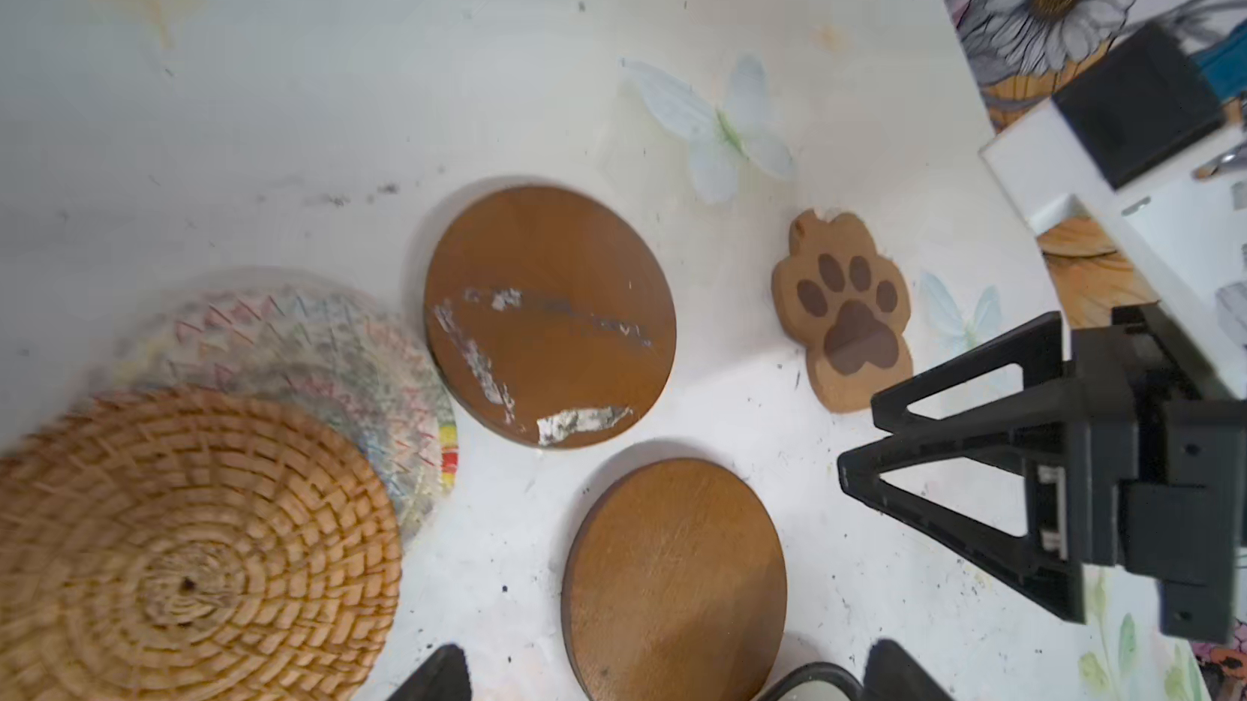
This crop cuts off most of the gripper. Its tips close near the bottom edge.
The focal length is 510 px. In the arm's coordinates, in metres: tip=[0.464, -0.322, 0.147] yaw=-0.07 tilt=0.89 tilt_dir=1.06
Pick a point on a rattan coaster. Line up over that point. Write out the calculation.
Rattan coaster: pixel (186, 532)
Going straight down, the gripper lands at: (519, 618)
Offset right in the picture: about -0.100 m
Offset up in the picture: about 0.028 m
Picture right, in the arm's axes = (cos(yaw), sin(yaw)) = (cos(-0.07), sin(-0.07)) = (0.998, -0.070)
Picture up, in the arm's axes = (-sin(yaw), cos(yaw)) = (0.070, 0.998)
Move = offset right * picture right + offset up * picture up = -0.100 * (0.998, -0.070) + 0.028 * (0.070, 0.998) = (-0.098, 0.035) m
Target = tip + move = (0.464, -0.322) + (-0.098, 0.035) = (0.366, -0.287) m
Length of the move = sqrt((-0.098)^2 + 0.035^2) = 0.104 m
Lined up before moving (within 0.02 m)? 0.104 >= 0.02, so no
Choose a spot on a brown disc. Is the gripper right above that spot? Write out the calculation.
Brown disc: pixel (676, 592)
Going straight down, the gripper lands at: (519, 618)
Offset right in the picture: about 0.063 m
Offset up in the picture: about 0.007 m
Picture right, in the arm's axes = (cos(yaw), sin(yaw)) = (cos(-0.07), sin(-0.07)) = (0.998, -0.070)
Picture up, in the arm's axes = (-sin(yaw), cos(yaw)) = (0.070, 0.998)
Move = offset right * picture right + offset up * picture up = 0.063 * (0.998, -0.070) + 0.007 * (0.070, 0.998) = (0.063, 0.003) m
Target = tip + move = (0.464, -0.322) + (0.063, 0.003) = (0.527, -0.319) m
Length of the move = sqrt(0.063^2 + 0.003^2) = 0.063 m
Lined up (within 0.02 m)? 0.063 >= 0.02, so no
